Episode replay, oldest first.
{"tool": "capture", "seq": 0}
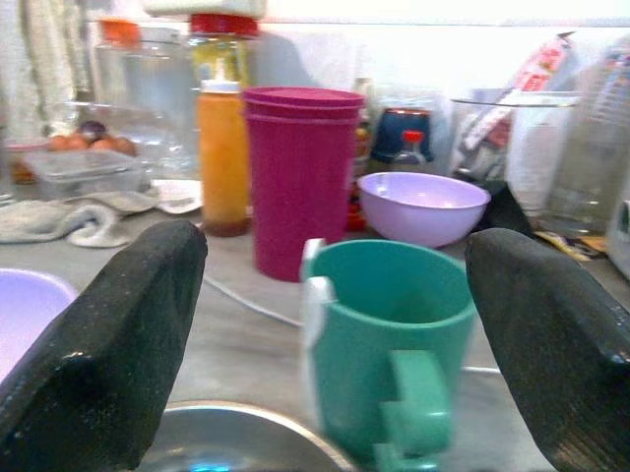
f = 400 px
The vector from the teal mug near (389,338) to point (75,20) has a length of 872 mm.
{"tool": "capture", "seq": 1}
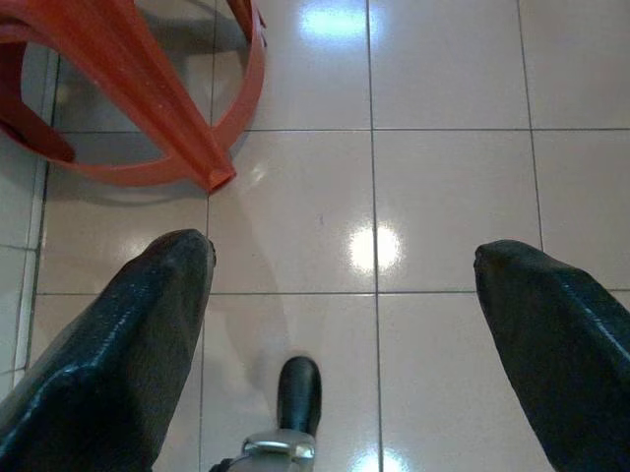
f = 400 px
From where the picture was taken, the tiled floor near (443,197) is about 709 mm away.
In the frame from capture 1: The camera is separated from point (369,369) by 649 mm.
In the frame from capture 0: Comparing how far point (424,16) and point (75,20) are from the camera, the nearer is point (424,16).
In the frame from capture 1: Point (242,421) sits 636 mm from the camera.
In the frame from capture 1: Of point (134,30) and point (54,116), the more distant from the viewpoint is point (54,116).
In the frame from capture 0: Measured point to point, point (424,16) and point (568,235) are 338 mm apart.
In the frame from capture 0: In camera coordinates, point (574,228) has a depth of 477 mm.
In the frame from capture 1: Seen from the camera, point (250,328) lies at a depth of 663 mm.
